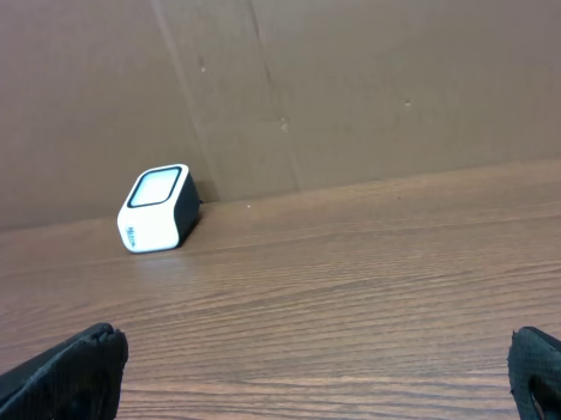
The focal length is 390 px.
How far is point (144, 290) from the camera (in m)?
0.48
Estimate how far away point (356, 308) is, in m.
0.37
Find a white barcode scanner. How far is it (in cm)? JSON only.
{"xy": [158, 215], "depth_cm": 54.3}
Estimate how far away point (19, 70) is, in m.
0.64
